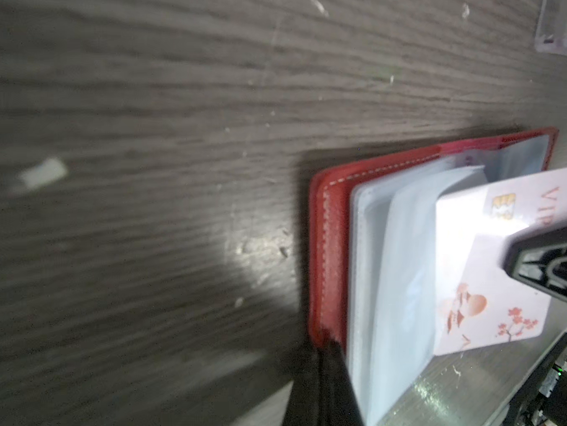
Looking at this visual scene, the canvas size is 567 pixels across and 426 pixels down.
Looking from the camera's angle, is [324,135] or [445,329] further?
[445,329]

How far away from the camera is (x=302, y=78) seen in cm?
6.5

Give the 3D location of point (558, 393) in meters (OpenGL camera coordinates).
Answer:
(0.341, -0.210, -0.318)

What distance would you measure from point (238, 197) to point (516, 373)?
1.268 feet

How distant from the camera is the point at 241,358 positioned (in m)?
0.084

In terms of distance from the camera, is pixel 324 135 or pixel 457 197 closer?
pixel 324 135

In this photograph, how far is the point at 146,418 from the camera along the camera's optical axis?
0.075 meters

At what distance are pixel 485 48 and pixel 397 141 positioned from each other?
53mm

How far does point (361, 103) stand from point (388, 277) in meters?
0.051

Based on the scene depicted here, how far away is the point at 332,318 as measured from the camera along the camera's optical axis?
8.8cm

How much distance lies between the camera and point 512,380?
286mm

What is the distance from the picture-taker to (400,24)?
0.073 metres

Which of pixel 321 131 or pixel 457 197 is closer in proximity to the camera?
pixel 321 131

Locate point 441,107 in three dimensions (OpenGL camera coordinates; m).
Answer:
(0.056, 0.035, -0.092)

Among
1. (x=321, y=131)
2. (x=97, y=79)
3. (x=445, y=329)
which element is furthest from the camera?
(x=445, y=329)

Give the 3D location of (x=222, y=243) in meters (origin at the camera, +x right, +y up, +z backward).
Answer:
(-0.014, -0.007, -0.070)

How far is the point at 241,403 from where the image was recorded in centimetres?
8.9

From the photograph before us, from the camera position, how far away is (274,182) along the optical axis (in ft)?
0.233

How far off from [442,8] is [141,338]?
117 mm

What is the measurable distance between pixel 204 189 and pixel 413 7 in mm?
73

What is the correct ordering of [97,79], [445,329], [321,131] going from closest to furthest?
[97,79], [321,131], [445,329]

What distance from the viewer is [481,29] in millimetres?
90

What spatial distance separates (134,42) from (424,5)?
76mm
